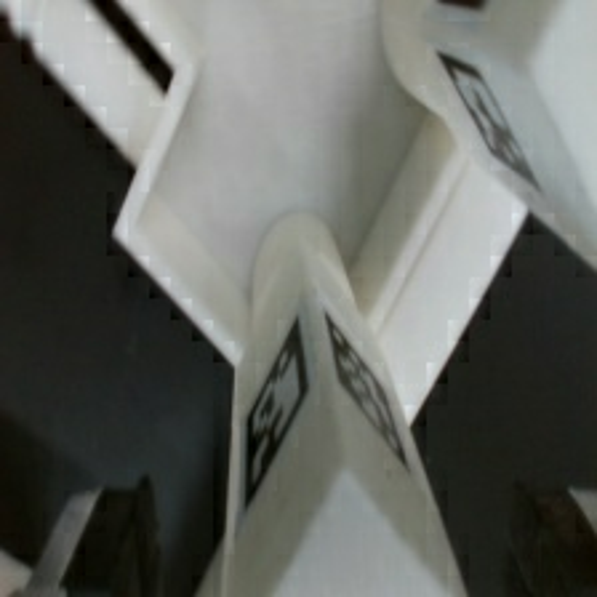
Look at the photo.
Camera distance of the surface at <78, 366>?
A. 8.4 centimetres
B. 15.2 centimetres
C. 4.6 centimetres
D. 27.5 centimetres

B

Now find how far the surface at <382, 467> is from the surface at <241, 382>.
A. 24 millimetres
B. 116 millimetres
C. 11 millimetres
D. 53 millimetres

D

